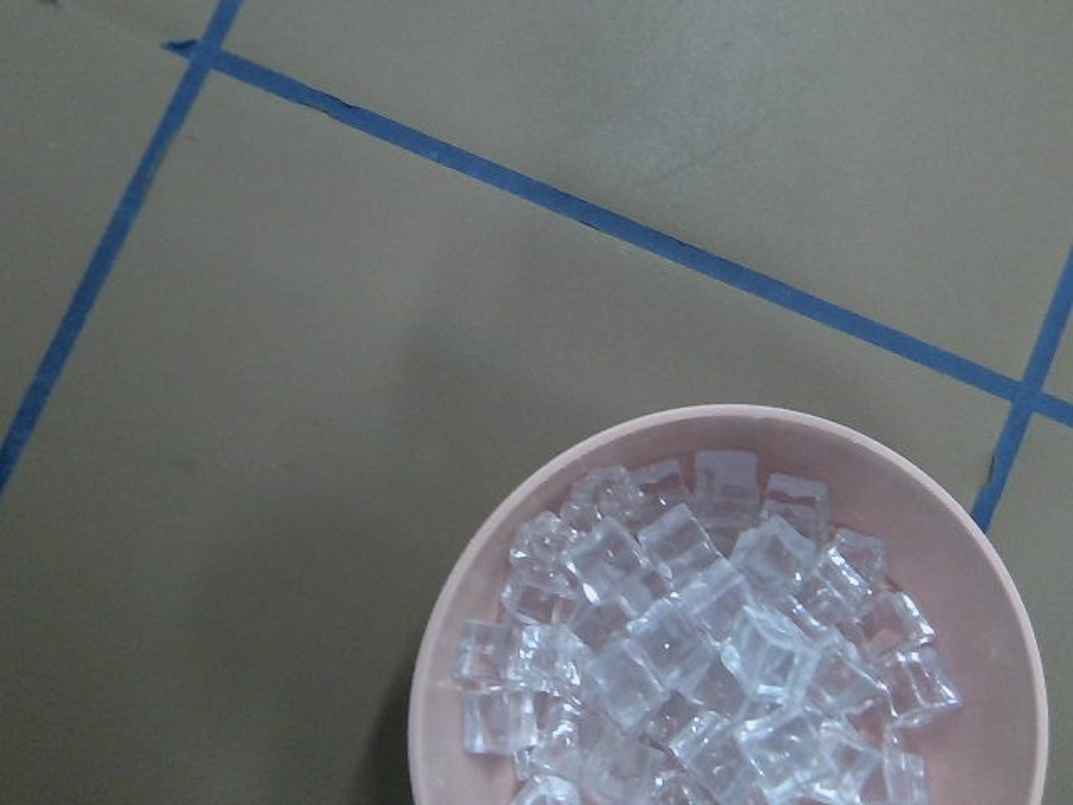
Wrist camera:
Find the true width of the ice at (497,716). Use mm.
27 mm

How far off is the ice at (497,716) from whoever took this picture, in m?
0.290 m

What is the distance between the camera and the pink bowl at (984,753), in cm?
26.6 cm

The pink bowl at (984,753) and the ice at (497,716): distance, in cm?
17.1 cm

